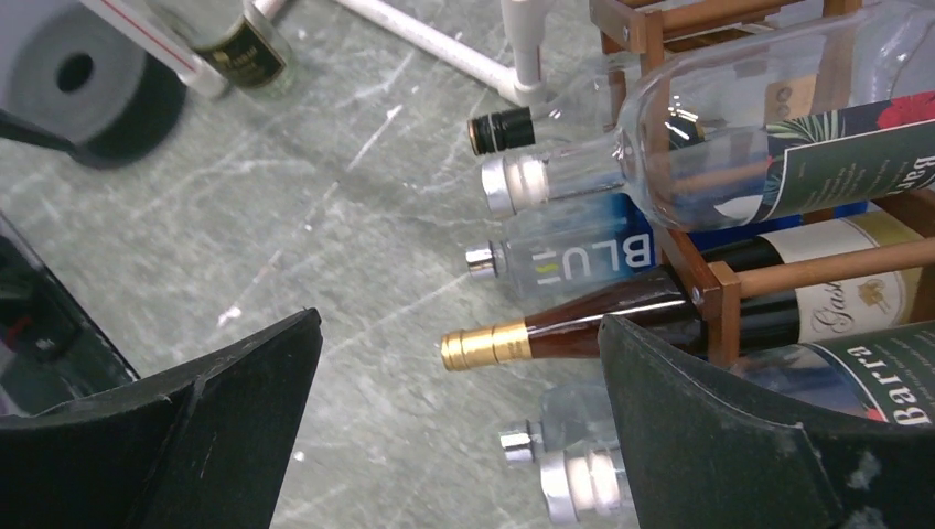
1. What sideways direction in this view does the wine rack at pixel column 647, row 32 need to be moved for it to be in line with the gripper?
Left.
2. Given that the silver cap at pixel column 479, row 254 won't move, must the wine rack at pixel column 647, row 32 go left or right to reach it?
Left.
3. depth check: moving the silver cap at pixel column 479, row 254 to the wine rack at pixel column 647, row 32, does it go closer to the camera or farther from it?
Closer.
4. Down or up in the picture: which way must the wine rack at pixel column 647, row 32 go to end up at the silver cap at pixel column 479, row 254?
Down.
